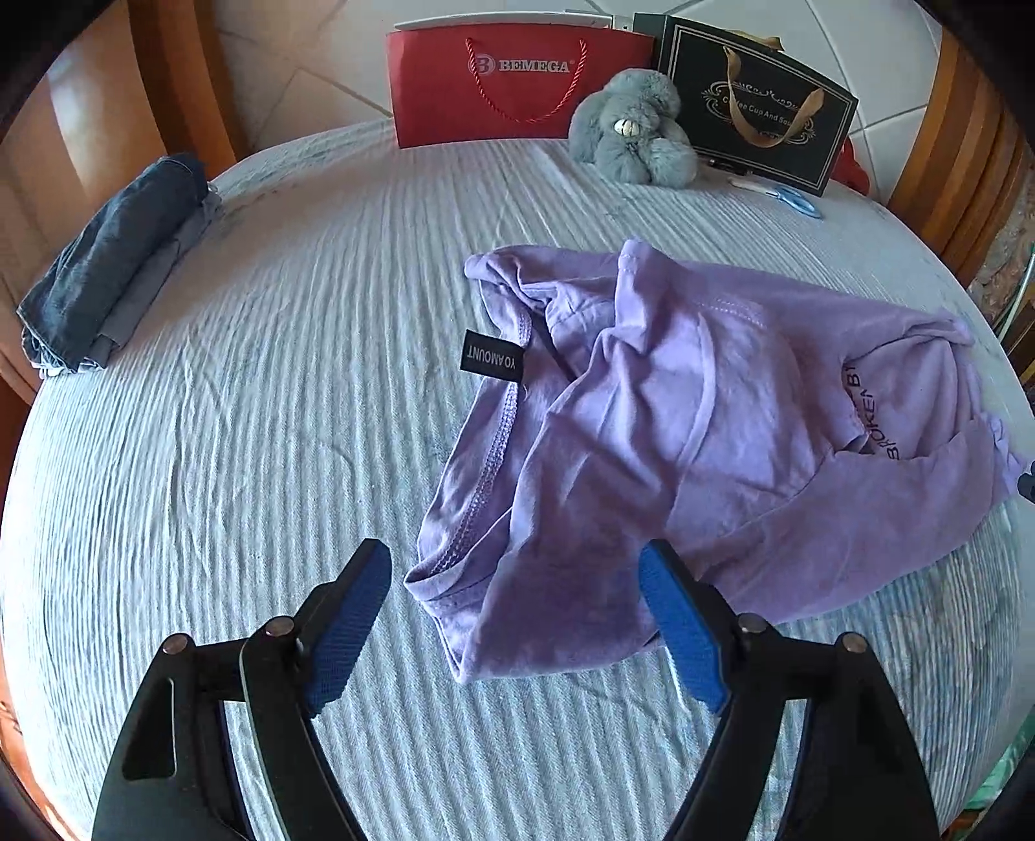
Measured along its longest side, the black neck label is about 0.026 meters.
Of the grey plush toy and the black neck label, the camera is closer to the black neck label.
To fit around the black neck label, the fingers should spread 0.017 meters.
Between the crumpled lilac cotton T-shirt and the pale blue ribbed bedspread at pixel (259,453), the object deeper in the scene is the pale blue ribbed bedspread.
